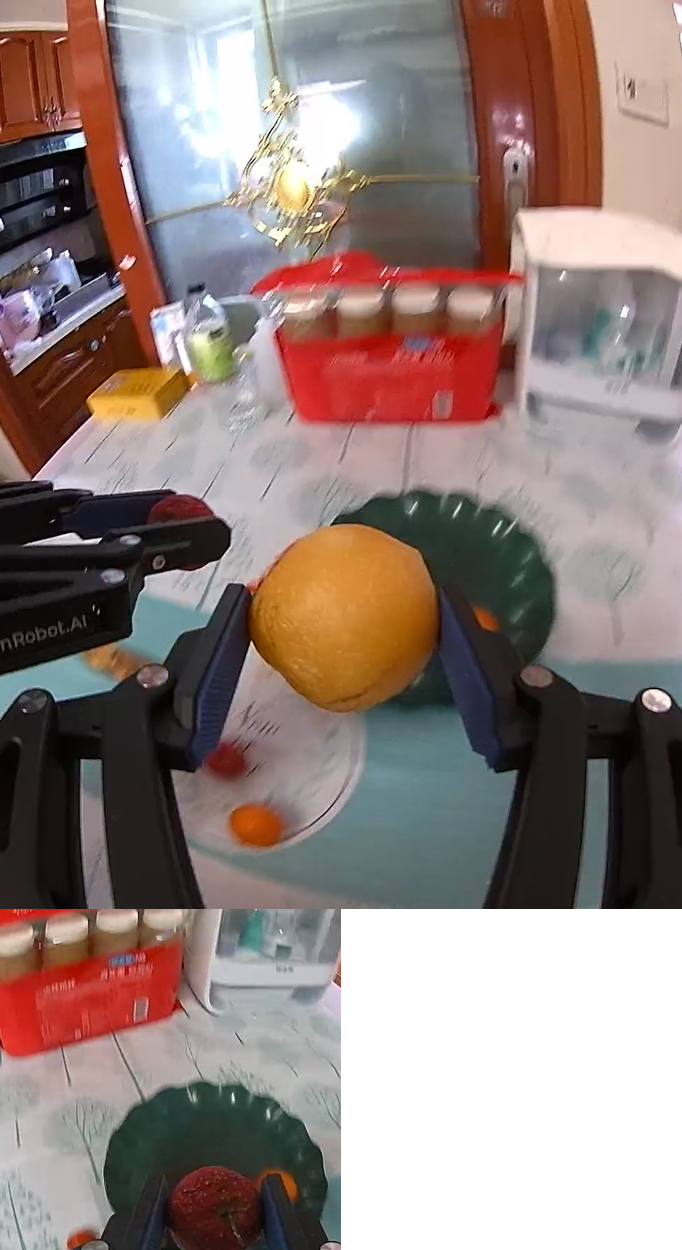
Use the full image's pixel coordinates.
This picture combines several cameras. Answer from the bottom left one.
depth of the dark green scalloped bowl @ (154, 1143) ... 39 cm
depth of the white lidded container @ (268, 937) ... 50 cm
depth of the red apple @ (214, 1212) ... 10 cm
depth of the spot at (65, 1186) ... 36 cm
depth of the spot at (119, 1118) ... 43 cm
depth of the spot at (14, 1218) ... 33 cm
